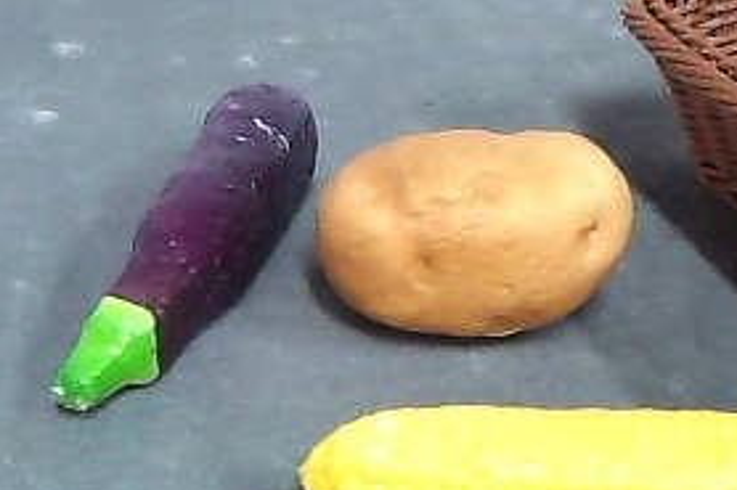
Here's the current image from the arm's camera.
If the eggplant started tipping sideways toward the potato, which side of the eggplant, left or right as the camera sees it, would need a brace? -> Right
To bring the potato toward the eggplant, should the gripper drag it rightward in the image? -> No
